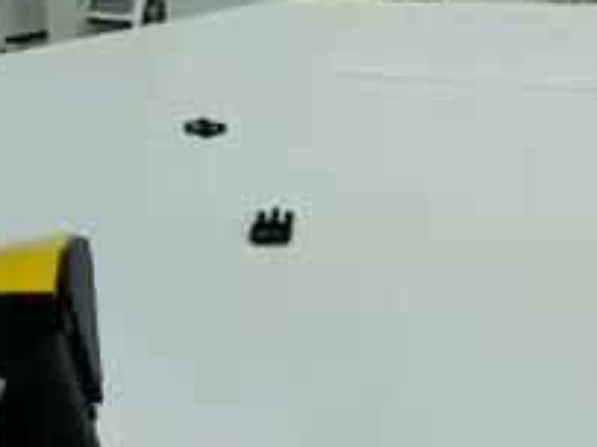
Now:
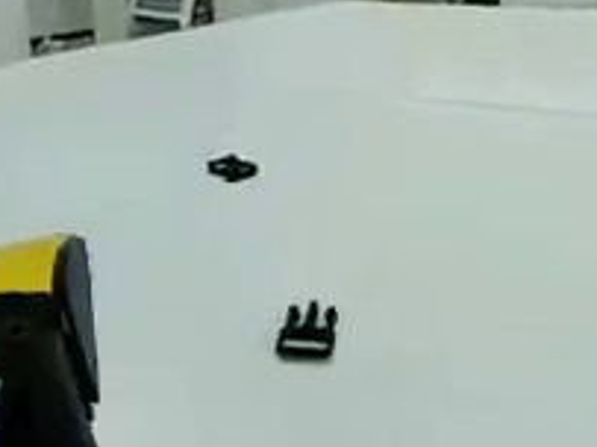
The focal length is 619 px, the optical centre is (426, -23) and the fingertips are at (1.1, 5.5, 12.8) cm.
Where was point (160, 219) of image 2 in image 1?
[146, 190]
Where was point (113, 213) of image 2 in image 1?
[104, 194]
